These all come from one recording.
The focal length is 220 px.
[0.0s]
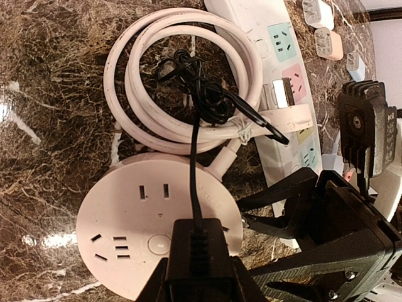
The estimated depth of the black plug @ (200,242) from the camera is 9.0 cm.
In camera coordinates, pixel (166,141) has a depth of 13.3 cm.
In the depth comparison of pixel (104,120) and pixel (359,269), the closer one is pixel (359,269).
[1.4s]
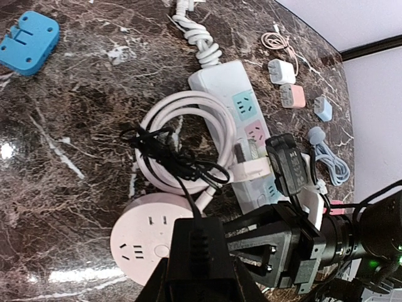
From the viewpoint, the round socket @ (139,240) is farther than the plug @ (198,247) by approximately 9.0 cm.
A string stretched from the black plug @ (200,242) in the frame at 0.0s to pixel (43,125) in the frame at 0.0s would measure 11.7 cm.
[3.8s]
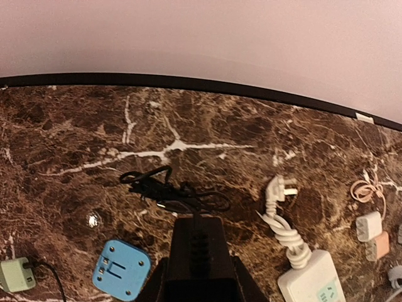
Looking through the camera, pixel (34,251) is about 20.1 cm away.
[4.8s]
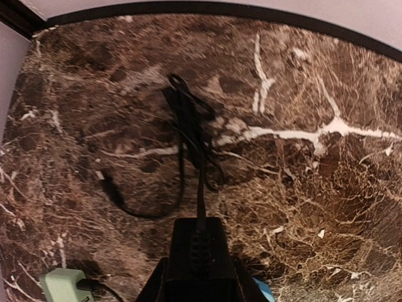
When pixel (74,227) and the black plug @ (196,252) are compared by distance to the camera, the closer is the black plug @ (196,252).
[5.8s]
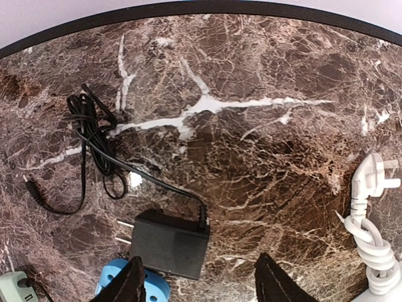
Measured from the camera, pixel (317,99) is 14.8 cm away.
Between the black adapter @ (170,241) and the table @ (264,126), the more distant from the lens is the table.
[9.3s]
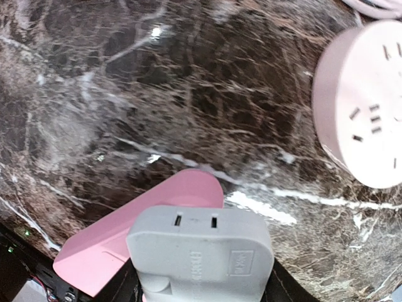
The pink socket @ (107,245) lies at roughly 9.5 cm from the camera.
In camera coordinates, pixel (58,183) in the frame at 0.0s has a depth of 12.3 cm.
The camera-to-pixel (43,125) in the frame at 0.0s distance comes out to 11.4 cm.
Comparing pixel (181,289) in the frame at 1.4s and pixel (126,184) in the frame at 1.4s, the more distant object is pixel (126,184) in the frame at 1.4s.
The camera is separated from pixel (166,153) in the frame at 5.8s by 15.5 cm.
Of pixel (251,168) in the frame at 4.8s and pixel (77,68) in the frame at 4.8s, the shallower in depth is pixel (251,168) in the frame at 4.8s.
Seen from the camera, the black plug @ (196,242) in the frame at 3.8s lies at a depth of 8.3 cm.
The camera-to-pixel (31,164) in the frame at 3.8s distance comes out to 23.4 cm.
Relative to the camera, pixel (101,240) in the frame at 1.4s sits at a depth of 20.0 cm.
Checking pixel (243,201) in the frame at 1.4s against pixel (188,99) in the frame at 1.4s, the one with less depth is pixel (188,99) in the frame at 1.4s.
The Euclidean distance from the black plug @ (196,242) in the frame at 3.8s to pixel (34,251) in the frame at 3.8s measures 25.5 cm.
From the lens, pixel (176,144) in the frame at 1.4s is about 25.1 cm away.
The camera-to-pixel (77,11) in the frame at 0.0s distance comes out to 10.9 cm.
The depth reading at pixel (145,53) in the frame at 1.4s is 23.5 cm.
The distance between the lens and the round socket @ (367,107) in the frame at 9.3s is 8.5 cm.
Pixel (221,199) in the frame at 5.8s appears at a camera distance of 14.9 cm.
